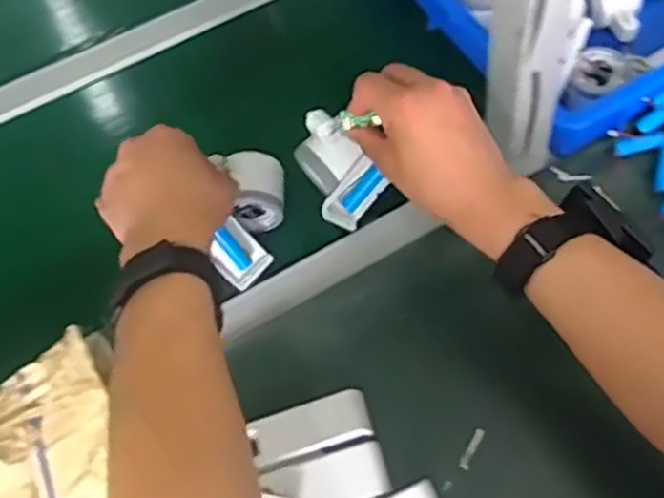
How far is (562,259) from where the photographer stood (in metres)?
0.432

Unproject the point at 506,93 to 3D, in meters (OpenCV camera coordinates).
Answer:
(0.132, -0.119, 0.529)

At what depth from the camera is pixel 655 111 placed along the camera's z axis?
63.0 cm

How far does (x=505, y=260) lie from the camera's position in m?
0.454

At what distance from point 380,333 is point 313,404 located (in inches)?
4.71

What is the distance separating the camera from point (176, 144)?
49.8 cm

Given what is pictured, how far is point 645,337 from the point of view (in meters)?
0.412

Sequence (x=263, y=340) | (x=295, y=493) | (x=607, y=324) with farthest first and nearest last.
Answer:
(x=263, y=340)
(x=295, y=493)
(x=607, y=324)

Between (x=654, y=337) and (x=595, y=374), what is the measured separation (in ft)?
0.154

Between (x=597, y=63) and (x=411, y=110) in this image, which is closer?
(x=411, y=110)

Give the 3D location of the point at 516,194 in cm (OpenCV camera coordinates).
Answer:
(12.1, -3.6, 45.6)

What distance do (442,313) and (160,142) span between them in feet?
1.031

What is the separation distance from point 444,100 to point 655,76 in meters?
0.275

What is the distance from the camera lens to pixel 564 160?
0.635 meters

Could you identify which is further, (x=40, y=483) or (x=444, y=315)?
(x=444, y=315)

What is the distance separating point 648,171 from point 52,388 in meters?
0.516

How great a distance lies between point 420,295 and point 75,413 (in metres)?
0.320

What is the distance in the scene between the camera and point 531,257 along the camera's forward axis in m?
0.439

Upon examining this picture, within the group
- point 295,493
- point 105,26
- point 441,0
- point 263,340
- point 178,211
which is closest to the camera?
point 178,211

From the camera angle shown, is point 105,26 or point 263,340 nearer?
point 263,340

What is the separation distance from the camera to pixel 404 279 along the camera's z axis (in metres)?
0.685

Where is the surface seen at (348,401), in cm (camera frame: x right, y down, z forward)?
(1.4, 12.1, 57.9)

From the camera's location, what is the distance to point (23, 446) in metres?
0.488
